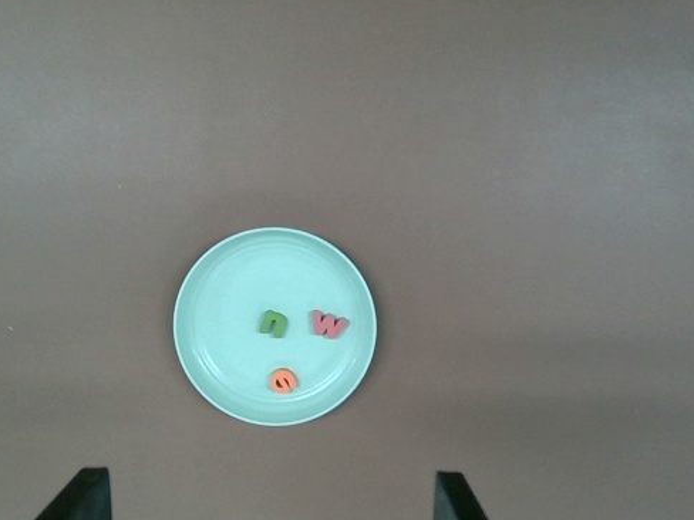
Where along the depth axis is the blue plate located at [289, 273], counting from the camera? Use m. 0.550 meters
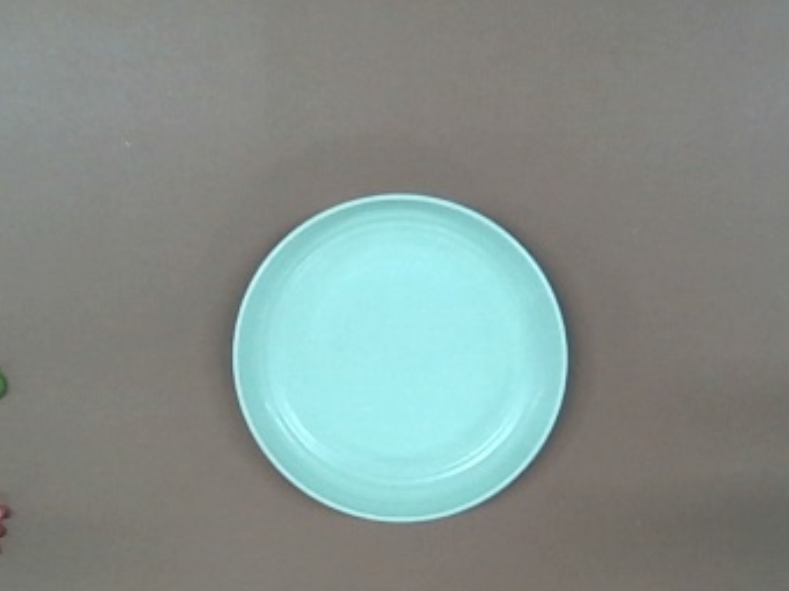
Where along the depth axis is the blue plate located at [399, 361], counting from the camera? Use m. 0.556 meters
